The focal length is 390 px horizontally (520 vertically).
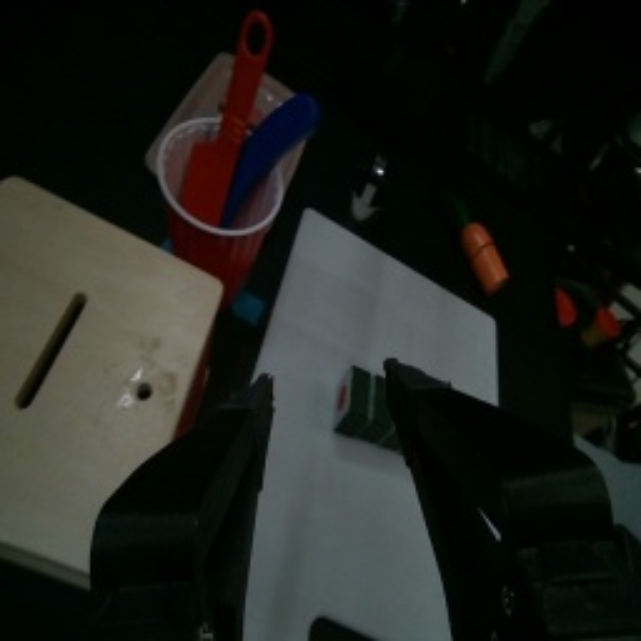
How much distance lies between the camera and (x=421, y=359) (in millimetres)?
424

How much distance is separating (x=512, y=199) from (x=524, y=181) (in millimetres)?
51

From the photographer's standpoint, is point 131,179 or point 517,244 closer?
point 131,179

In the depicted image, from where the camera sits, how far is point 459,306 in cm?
47.4

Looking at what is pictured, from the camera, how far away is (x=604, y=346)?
2.420ft

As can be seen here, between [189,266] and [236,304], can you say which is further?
[236,304]

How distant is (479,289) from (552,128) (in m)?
0.353

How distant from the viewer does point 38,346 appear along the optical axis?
20.7 centimetres

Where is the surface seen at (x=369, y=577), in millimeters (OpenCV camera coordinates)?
(39, 156, 319)

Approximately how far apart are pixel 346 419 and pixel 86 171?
0.304 metres

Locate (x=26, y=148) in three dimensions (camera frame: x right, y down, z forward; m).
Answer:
(-0.275, -0.122, 0.362)

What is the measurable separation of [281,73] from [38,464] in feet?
1.532

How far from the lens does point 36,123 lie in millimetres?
376

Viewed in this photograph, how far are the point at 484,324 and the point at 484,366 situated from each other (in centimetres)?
4.7

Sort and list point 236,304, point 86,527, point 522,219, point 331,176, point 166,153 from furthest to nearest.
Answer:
point 522,219, point 331,176, point 236,304, point 166,153, point 86,527

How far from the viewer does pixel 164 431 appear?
21.3 cm

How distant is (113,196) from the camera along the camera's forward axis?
374 mm

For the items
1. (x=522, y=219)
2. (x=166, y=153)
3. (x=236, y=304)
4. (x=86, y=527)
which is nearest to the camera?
(x=86, y=527)

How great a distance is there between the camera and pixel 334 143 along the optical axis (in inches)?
20.13

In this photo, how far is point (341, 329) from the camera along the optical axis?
404 mm

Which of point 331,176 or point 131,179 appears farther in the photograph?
point 331,176

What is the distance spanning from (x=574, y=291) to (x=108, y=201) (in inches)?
32.33

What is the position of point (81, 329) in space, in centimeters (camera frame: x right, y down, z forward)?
(-13.4, 0.2, 21.8)
